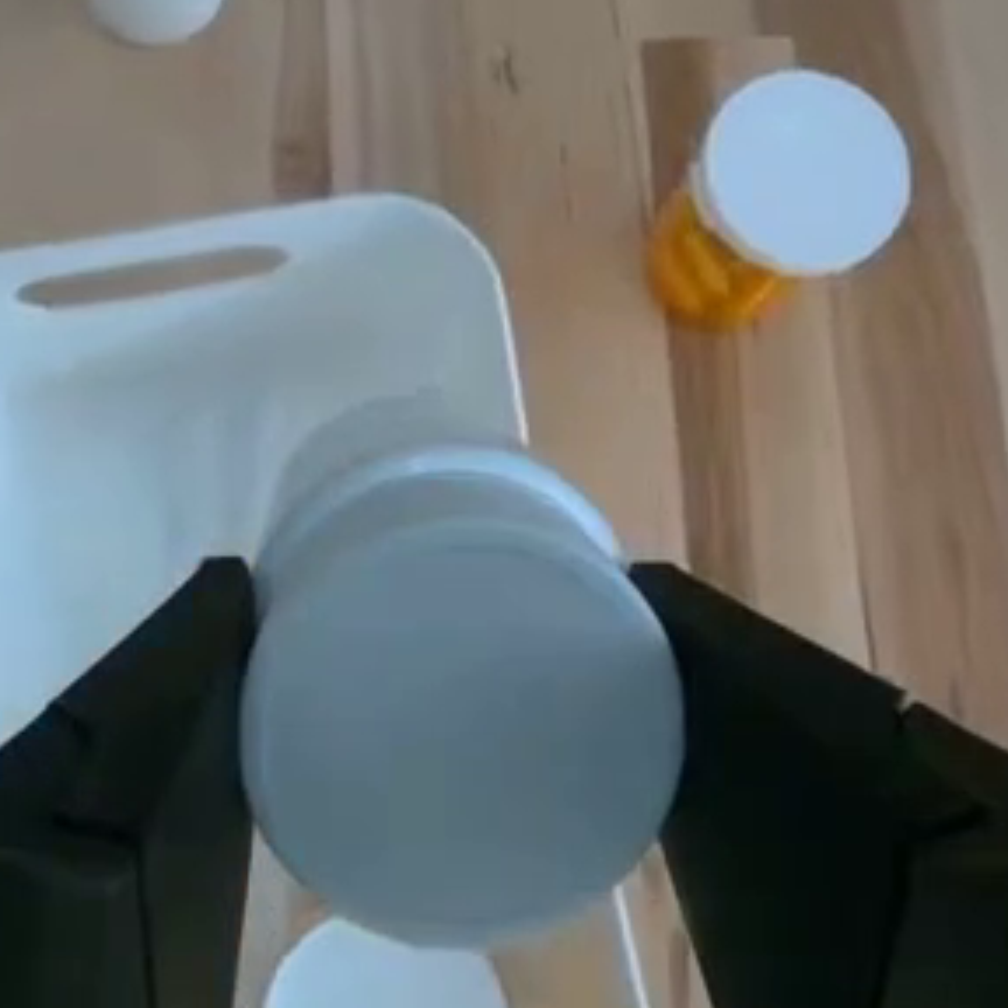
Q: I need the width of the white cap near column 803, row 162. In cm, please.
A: 4.5 centimeters
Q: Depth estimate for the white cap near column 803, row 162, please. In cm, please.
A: 24.3 centimeters
